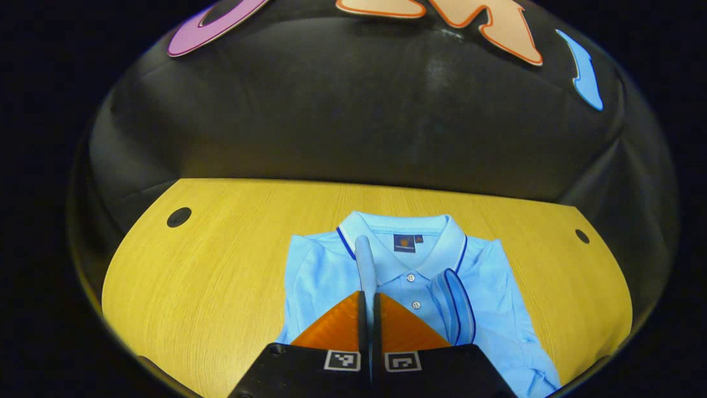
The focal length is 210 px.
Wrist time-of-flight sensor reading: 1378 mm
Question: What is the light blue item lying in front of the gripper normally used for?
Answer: It is a garment worn on the upper body.

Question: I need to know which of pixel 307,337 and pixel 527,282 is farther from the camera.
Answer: pixel 527,282

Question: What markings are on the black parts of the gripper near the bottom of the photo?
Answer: Black and white square tags

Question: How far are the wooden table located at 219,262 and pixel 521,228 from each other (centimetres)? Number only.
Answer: 43.9

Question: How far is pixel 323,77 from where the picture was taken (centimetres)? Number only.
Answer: 22.1

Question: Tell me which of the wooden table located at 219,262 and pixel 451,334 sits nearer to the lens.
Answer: pixel 451,334

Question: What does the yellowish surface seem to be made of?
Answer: It seems to be made of wood or a wood-look laminate.

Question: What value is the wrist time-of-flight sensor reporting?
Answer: 1378 mm

